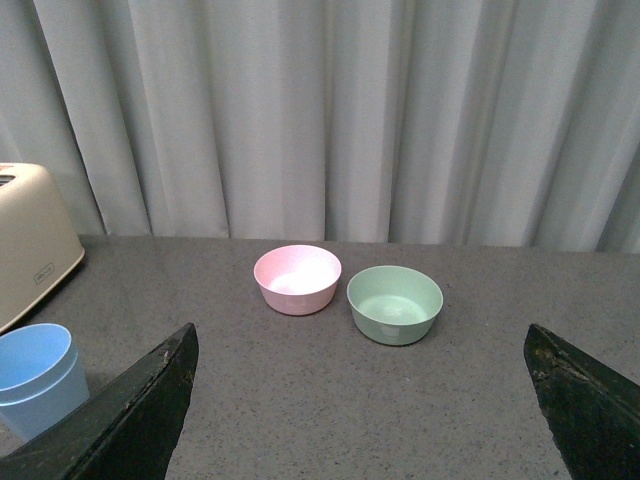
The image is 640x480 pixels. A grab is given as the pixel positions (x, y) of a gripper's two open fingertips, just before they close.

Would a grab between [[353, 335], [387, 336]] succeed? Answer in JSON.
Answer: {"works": false, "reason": "slips"}

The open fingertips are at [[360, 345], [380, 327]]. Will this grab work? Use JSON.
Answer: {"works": true}

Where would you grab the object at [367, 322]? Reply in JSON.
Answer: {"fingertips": [[397, 361], [407, 322]]}

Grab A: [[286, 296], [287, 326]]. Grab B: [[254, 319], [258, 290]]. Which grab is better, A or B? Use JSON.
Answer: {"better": "A", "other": "slips"}

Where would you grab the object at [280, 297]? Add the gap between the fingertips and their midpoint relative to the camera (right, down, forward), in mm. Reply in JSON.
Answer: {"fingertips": [[253, 300], [314, 318]], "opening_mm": 90, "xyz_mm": [-49, 84, 519]}

